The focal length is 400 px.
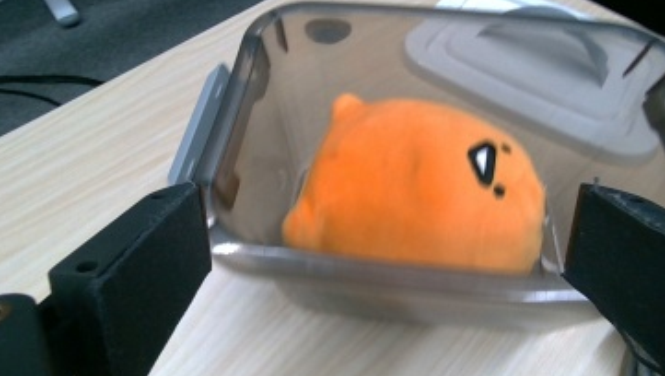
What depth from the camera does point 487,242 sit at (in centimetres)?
18.5

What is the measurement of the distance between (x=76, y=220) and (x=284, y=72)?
200mm

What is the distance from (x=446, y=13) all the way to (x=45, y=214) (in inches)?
12.62

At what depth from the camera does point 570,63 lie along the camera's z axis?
0.23 m

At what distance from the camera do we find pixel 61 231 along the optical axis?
305 mm

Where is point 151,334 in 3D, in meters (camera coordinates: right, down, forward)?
(-0.032, 0.026, 0.073)

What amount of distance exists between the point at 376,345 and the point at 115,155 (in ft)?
0.85

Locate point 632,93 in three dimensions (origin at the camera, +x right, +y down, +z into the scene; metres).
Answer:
(0.178, -0.056, 0.226)

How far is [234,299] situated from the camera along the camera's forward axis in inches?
10.79

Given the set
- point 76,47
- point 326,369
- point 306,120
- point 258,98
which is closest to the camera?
point 258,98

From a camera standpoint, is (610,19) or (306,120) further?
(610,19)

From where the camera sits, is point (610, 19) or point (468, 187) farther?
point (610, 19)

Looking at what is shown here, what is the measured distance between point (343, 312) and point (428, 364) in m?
0.06

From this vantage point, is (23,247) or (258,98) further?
(23,247)

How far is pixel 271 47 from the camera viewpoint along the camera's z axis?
0.731 ft

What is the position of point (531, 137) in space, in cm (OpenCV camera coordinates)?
(17.1, -4.4, 33.4)

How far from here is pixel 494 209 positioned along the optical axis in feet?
0.62

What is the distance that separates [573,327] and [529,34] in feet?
0.62

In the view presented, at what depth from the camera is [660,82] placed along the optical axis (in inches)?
8.14

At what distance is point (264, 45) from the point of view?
0.711 feet

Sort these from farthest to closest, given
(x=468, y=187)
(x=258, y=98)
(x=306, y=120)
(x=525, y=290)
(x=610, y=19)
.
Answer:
(x=610, y=19) → (x=306, y=120) → (x=258, y=98) → (x=468, y=187) → (x=525, y=290)

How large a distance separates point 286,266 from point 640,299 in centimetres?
11.1

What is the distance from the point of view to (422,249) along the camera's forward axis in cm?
18.7
